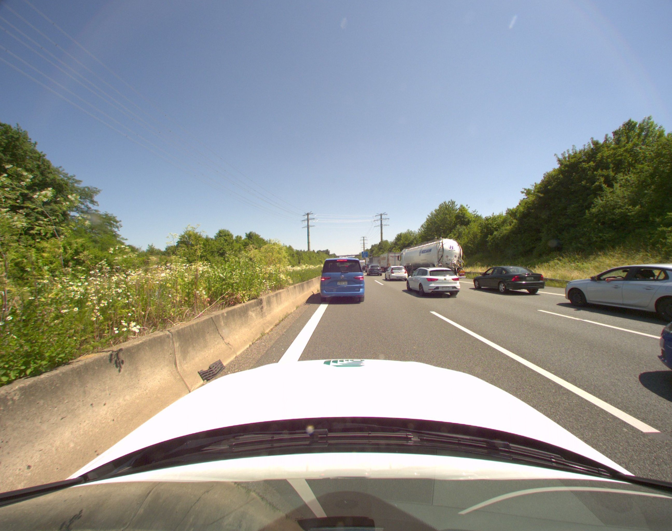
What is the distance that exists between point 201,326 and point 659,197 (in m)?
29.6

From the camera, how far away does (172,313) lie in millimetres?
3705

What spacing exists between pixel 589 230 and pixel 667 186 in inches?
189

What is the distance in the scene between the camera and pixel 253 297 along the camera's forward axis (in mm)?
6018

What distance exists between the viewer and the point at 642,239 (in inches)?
692

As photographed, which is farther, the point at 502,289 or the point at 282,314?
the point at 502,289

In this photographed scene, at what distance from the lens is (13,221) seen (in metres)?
2.14

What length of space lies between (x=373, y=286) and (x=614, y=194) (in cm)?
2031

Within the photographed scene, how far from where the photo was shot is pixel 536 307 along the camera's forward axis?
8549 mm

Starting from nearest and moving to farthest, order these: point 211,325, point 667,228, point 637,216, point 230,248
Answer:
point 211,325
point 667,228
point 637,216
point 230,248

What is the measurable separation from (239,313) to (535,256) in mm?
30477

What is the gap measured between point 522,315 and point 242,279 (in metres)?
7.74

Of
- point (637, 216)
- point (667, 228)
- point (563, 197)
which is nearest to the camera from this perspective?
point (667, 228)

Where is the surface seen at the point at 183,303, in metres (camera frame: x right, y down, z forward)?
(-2.53, 0.63, 4.05)

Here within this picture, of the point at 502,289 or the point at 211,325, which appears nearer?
the point at 211,325

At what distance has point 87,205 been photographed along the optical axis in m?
2.71

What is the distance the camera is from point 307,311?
850 centimetres

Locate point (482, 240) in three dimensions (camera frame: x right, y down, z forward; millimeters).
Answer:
(21686, -3539, 38481)

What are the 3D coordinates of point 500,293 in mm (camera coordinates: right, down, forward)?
(8317, 1493, 13095)

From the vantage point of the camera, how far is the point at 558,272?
18674 millimetres

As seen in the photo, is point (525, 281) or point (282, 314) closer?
point (282, 314)

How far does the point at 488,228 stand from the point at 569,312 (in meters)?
33.7

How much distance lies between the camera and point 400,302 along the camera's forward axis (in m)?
10.2
